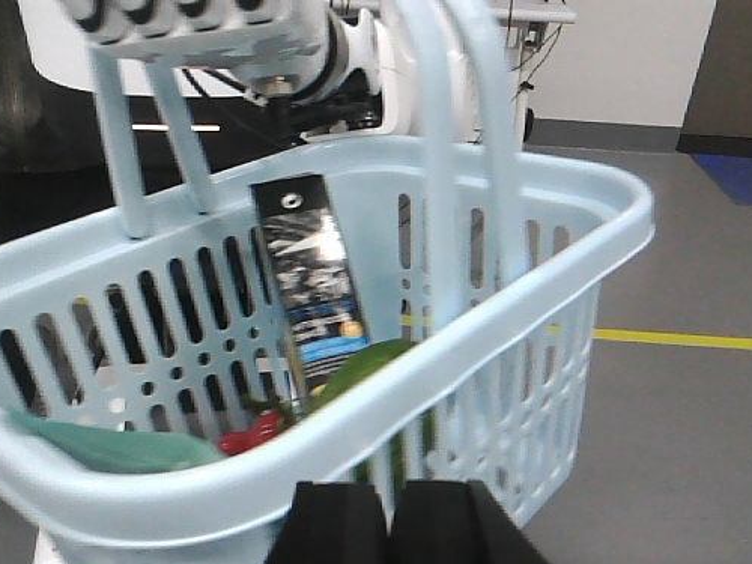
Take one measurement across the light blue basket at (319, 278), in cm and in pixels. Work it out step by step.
Physical size ≈ 21.0 cm
Edge pixels: (49, 532), (509, 101)
Size in the image = √((509 − 49)² + (532 − 101)²) = 630 px
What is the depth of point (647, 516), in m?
1.457
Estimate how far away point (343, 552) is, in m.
0.094
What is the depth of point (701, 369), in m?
1.908
